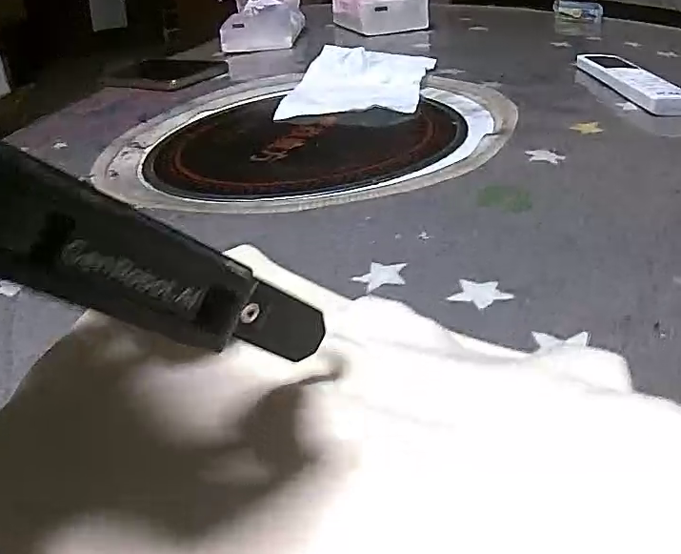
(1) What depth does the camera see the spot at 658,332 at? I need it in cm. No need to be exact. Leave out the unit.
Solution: 27
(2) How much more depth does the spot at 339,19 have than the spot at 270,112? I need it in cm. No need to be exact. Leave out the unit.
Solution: 29
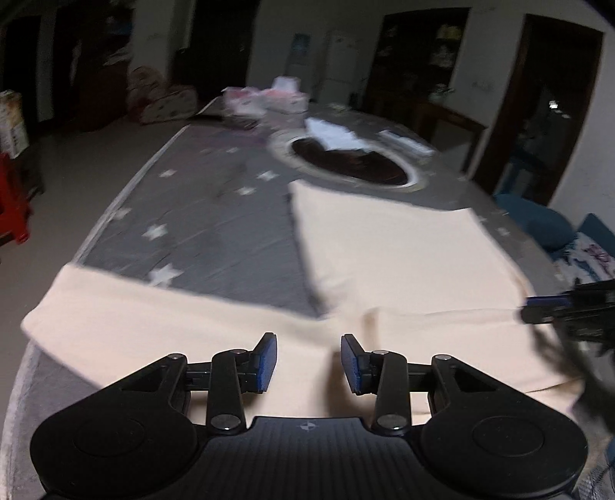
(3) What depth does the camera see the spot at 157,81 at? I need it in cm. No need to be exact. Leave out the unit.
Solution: 282
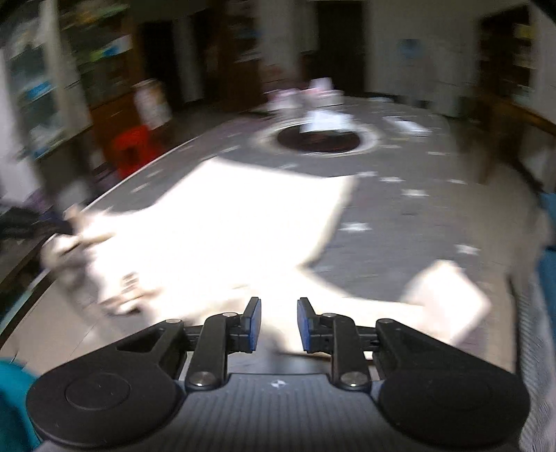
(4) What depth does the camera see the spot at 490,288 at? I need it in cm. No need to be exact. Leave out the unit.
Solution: 22
